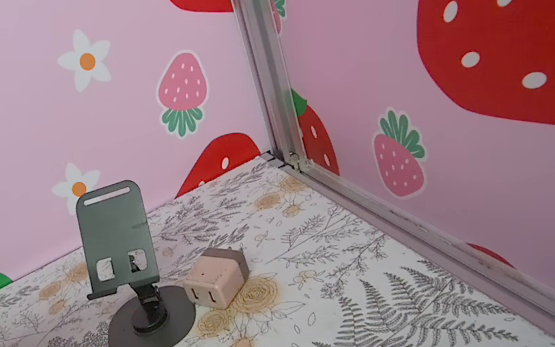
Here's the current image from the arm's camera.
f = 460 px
sensor-to-pixel [401, 250] distance: 15.6 inches.
nearer to lens (pixel [183, 284] / pixel [222, 55]): Pixel [183, 284].
viewer distance to pixel [316, 217]: 18.2 inches.
sensor-to-pixel [8, 171] distance: 19.8 inches.
far object pixel [363, 61] vs pixel [334, 311]: Pixel [363, 61].
